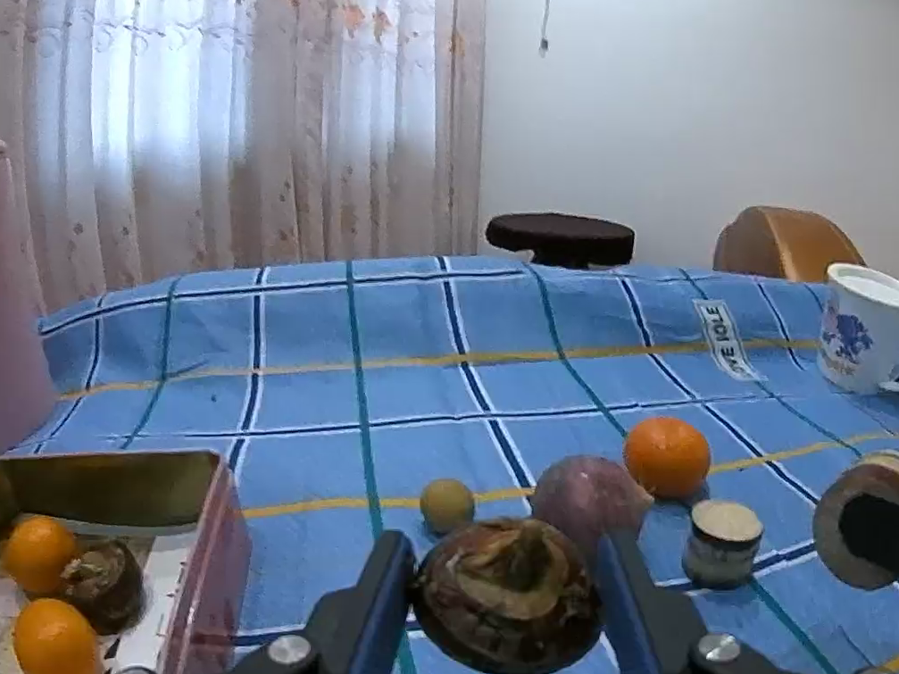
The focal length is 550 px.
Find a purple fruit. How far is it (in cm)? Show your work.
Position in the image: (588, 498)
Opposite edges: (548, 468), (634, 532)
Span in the image = sqrt((634 - 548)^2 + (532 - 468)^2) = 107 px
True span: about 4.4 cm
Depth = focal length * true span / span in the image = 550 * 4.4 / 107 = 22.6 cm
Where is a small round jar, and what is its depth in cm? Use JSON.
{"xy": [724, 543], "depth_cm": 20.9}
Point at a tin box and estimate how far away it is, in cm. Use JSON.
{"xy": [102, 476], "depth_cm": 20.3}
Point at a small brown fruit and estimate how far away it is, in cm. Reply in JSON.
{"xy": [447, 504], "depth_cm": 24.1}
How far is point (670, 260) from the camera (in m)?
2.441
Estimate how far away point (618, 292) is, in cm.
44.9
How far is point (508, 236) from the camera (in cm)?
206.0
